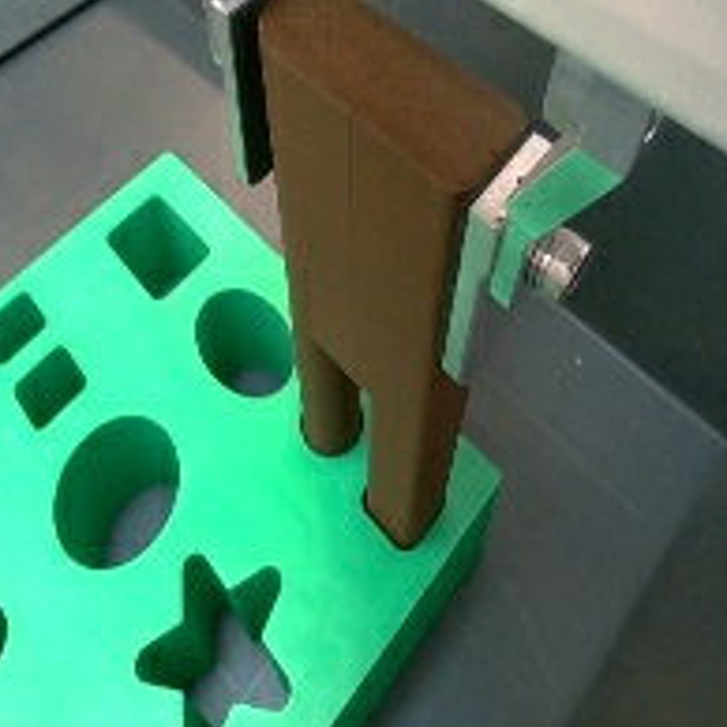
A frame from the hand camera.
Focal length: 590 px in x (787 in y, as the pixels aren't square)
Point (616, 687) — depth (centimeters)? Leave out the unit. 23.9
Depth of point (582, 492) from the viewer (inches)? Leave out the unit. 11.3
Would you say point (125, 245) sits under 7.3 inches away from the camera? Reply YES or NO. NO
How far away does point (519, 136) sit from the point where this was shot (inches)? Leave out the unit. 4.4
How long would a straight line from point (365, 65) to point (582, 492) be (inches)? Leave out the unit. 8.6
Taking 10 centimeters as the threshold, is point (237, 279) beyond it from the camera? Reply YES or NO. YES
